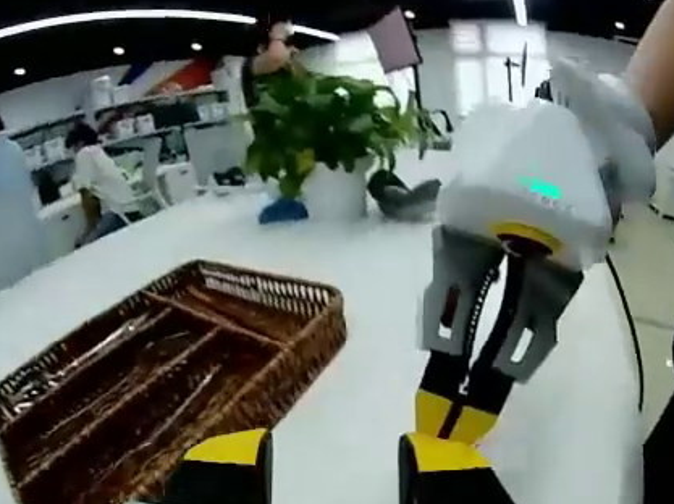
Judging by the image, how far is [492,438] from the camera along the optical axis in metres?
0.208

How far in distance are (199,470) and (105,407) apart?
27.1cm

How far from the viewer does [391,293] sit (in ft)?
1.377

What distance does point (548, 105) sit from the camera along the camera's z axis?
0.316 ft

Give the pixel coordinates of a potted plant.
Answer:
[330, 134]

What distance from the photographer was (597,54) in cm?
284.4

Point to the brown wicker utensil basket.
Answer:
(272, 335)

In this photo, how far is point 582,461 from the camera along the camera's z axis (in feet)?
0.538

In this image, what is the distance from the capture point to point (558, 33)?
304.2cm

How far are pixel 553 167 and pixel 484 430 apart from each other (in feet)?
0.441

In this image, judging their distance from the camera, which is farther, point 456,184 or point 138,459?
point 138,459

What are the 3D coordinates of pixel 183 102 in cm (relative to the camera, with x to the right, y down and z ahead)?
(-163.0, -160.7, 313.2)

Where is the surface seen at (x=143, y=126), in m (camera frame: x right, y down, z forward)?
(-2.677, -1.761, 3.956)

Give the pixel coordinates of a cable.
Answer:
(637, 352)

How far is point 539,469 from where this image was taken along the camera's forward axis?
17.2cm

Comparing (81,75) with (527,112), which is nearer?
(527,112)

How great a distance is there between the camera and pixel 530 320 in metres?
0.151

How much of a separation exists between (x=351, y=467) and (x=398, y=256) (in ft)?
1.169

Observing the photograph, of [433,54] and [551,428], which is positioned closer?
[551,428]

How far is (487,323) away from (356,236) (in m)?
0.318
